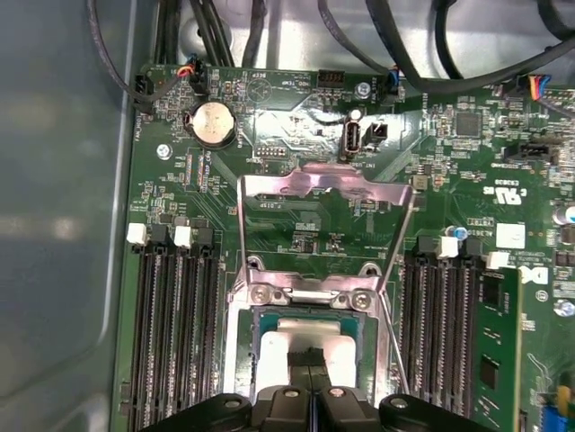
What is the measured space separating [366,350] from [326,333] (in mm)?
22

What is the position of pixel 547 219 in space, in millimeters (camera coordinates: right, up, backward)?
(126, 0, -169)

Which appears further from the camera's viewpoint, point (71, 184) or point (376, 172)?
point (376, 172)

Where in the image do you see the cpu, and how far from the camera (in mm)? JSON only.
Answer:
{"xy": [343, 349], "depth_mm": 159}

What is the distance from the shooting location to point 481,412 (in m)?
0.153

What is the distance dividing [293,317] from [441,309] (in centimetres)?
6.9

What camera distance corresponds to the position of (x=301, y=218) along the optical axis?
17.1 cm

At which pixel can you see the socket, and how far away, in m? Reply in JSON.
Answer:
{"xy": [305, 292], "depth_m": 0.163}

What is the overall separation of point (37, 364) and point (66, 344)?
1.5 cm

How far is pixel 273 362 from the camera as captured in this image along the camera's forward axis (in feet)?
0.521

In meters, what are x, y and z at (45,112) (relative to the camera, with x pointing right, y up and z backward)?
(-0.079, 0.035, -0.116)

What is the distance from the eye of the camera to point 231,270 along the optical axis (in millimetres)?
169

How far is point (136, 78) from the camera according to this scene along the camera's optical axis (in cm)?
16.4

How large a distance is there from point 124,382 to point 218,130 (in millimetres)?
126

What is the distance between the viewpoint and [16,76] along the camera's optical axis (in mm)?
103

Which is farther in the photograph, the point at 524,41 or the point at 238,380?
the point at 524,41

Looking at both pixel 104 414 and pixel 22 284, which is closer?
pixel 22 284

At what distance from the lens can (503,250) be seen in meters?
0.169

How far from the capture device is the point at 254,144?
17.3 cm
